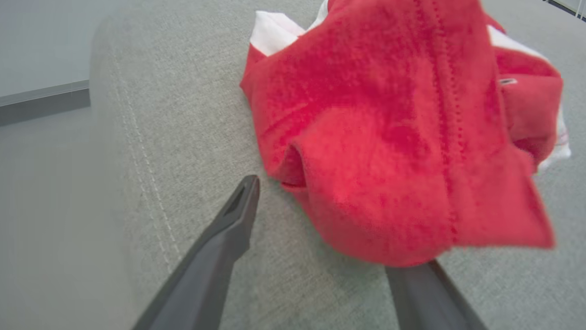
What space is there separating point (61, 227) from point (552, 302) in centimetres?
64.0

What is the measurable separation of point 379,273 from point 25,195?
0.654 m

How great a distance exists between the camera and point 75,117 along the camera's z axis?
1.973ft

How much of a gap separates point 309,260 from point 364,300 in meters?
0.031

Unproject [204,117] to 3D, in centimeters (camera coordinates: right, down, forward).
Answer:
(-5.9, -3.1, 16.9)

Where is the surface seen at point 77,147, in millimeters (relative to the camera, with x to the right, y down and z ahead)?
(-476, -38, 550)

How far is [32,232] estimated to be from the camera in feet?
1.386

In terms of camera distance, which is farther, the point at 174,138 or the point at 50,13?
the point at 50,13

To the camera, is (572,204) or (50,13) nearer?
(572,204)

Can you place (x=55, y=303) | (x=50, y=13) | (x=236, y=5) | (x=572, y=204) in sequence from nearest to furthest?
(x=572, y=204) → (x=236, y=5) → (x=55, y=303) → (x=50, y=13)

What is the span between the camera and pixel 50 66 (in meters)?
0.518

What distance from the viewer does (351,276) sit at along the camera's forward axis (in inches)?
4.50

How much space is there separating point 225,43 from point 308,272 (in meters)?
0.193

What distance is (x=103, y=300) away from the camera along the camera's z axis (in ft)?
1.239

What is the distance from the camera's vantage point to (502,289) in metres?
0.111

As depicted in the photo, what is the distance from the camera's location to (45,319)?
347mm

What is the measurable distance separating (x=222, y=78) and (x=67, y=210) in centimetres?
48.2

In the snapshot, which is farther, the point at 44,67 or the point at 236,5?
the point at 44,67

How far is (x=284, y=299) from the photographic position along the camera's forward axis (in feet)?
0.364

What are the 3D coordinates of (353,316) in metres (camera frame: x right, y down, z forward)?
(0.027, 0.068, 0.106)

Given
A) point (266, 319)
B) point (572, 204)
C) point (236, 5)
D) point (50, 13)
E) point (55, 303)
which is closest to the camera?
point (266, 319)

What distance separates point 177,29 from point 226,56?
66 millimetres

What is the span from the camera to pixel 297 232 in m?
0.125
